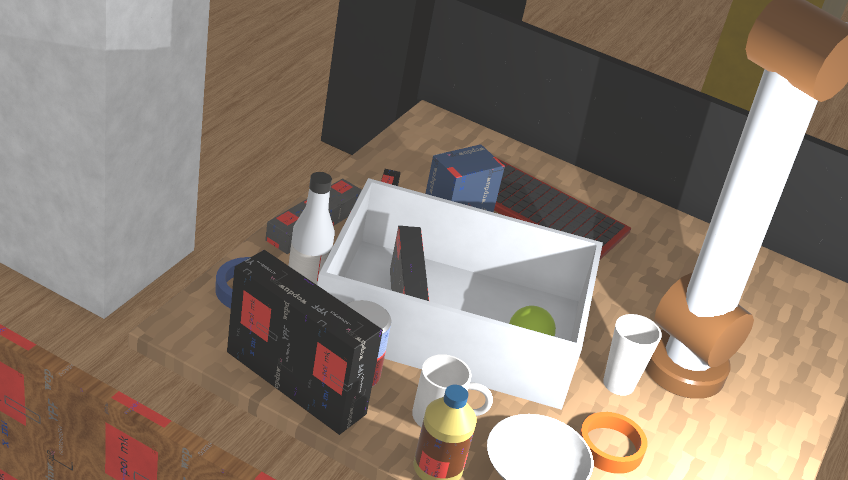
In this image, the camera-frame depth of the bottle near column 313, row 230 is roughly one hundred seventy-one centimetres.
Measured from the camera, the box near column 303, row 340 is one hundred fifty-nine centimetres away.
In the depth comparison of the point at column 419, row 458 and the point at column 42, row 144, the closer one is the point at column 419, row 458.
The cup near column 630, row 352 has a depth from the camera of one hundred seventy-one centimetres.
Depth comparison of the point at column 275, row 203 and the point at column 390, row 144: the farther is the point at column 275, row 203.
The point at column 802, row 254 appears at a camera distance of two hundred twelve centimetres.
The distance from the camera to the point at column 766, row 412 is one hundred eighty centimetres.
